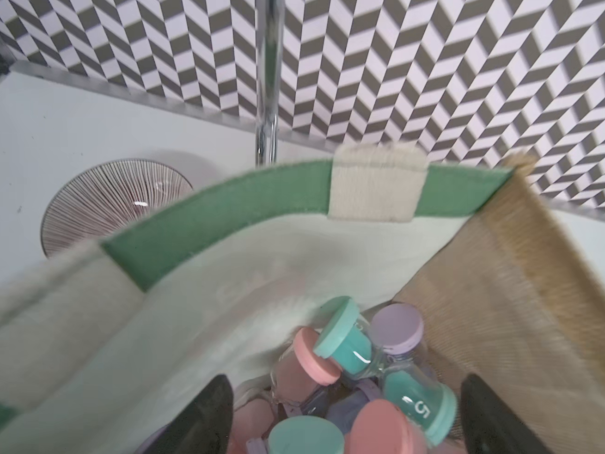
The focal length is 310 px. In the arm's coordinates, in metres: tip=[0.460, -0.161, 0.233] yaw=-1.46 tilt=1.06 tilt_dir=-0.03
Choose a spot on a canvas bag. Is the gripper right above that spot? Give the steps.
Canvas bag: at (294, 194)
Spot straight below the gripper: (268, 404)
Gap right in the image ≈ -0.012 m (measured in the arm's xy plane; from this camera angle, the point appears right of the landing spot)
Gap up in the image ≈ 0.065 m
Image right, in the arm's axes = (cos(yaw), sin(yaw)) = (cos(-1.46), sin(-1.46)) = (0.111, -0.994)
Image up, in the arm's axes = (-sin(yaw), cos(yaw)) = (0.994, 0.111)
Move = gap right * image right + gap up * image up = -0.012 * (0.111, -0.994) + 0.065 * (0.994, 0.111) = (0.063, 0.019) m
Goal = tip + move = (0.460, -0.161) + (0.063, 0.019) = (0.523, -0.142) m
Length of the move = sqrt(0.063^2 + 0.019^2) = 0.066 m
Lined up (within 0.02 m)? 0.066 >= 0.02, so no
